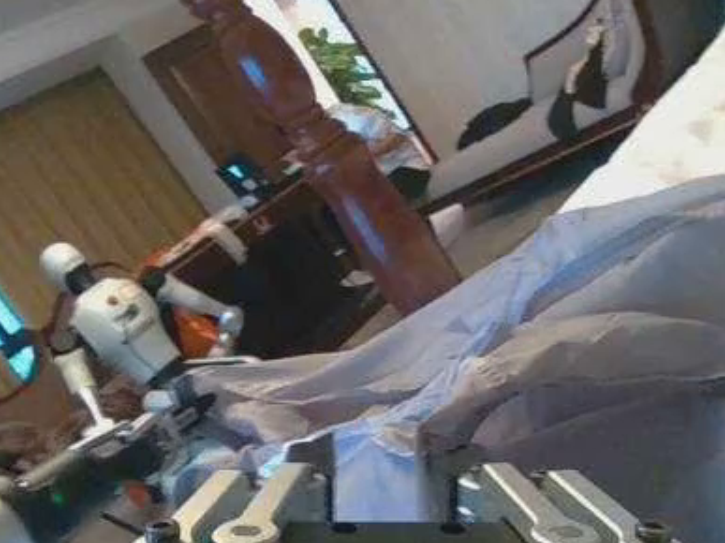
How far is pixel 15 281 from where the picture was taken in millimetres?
4779

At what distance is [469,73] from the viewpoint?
4.346m

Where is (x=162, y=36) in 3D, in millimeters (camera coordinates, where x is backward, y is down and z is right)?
(-5055, -1621, -1384)

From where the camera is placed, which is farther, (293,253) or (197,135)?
(197,135)

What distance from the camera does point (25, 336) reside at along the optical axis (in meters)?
4.760

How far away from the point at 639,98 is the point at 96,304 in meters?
2.263

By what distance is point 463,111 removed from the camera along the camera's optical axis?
4504 millimetres

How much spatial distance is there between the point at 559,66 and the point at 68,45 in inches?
118.12

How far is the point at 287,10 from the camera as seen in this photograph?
198.76 inches

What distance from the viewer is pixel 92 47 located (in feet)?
15.876

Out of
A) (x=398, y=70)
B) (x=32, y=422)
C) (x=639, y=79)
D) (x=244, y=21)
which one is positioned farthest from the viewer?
(x=398, y=70)

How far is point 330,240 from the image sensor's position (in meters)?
4.190

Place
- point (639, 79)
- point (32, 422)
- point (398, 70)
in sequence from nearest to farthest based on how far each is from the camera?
1. point (639, 79)
2. point (32, 422)
3. point (398, 70)

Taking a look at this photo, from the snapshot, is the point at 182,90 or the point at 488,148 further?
the point at 182,90

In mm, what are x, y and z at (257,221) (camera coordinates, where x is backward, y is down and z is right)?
(-3505, -236, -502)

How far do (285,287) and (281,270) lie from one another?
0.093 metres

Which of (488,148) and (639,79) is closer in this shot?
(639,79)

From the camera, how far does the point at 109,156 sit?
5365 millimetres

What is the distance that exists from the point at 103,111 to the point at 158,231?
0.969 m

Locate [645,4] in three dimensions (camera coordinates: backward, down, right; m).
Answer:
(-2.829, -1.017, 1.076)

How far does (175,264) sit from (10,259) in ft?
7.258

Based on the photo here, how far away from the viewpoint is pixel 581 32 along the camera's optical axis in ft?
12.149

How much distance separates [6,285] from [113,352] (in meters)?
2.627
